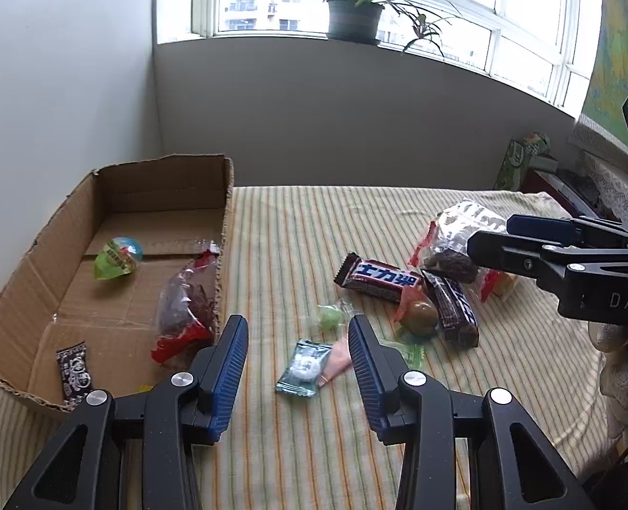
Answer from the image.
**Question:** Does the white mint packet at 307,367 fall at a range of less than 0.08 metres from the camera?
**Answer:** no

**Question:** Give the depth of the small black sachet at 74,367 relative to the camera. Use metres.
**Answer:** 0.141 metres

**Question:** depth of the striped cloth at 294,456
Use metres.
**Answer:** 0.143 metres

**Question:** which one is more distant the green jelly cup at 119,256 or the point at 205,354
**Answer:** the green jelly cup at 119,256

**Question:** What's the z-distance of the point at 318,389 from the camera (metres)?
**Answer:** 0.179 metres

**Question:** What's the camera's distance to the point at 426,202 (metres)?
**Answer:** 0.373 metres

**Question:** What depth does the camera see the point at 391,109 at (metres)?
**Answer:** 0.711 metres

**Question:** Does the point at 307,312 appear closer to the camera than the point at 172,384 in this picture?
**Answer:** no

